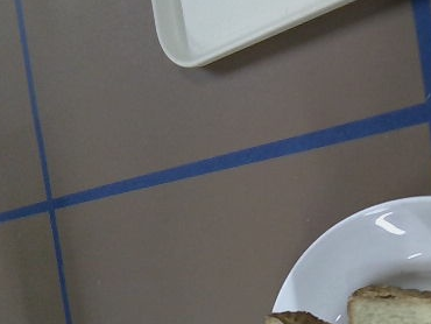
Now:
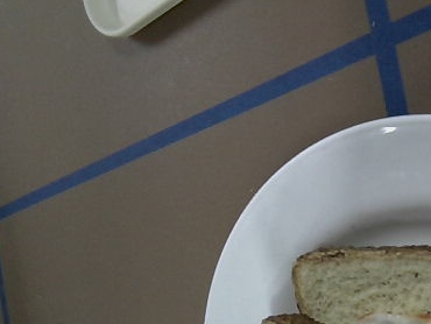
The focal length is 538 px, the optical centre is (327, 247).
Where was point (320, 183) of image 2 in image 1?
[378, 235]
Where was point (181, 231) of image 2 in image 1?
[240, 246]
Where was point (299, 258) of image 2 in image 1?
[354, 293]
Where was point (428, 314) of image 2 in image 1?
out of view
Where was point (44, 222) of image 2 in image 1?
[106, 218]
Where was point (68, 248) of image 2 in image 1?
[129, 246]
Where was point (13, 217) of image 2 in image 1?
[74, 209]
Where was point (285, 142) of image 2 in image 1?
[342, 184]
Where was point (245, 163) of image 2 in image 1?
[303, 196]
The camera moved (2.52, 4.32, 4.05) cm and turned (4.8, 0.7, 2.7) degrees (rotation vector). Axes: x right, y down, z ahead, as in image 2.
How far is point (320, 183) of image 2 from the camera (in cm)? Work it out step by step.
In image 1: (378, 235)
Lens distortion: small
With the camera's turn undone = (378, 235) rotated by (-4.8, -0.7, -2.7) degrees = (372, 278)
Disparity in y = 278 - 183 = 95 px
Pixels from centre = 278 - 247 = 31 px
Depth = (focal length * move down - pixels from centre * move ahead) / disparity = (538 * 4.32 - 31 * 4.05) / 95 = (2324.16 - 125.55) / 95 = 2198.61 / 95 = 23.1 cm
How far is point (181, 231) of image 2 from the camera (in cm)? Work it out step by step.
In image 1: (240, 246)
Lens distortion: small
With the camera's turn undone = (240, 246) rotated by (-4.8, -0.7, -2.7) degrees = (234, 295)
Disparity in y = 295 - 231 = 64 px
Pixels from centre = 295 - 247 = 48 px
Depth = (focal length * move down - pixels from centre * move ahead) / disparity = (538 * 4.32 - 48 * 4.05) / 64 = (2324.16 - 194.4) / 64 = 2129.76 / 64 = 33.3 cm
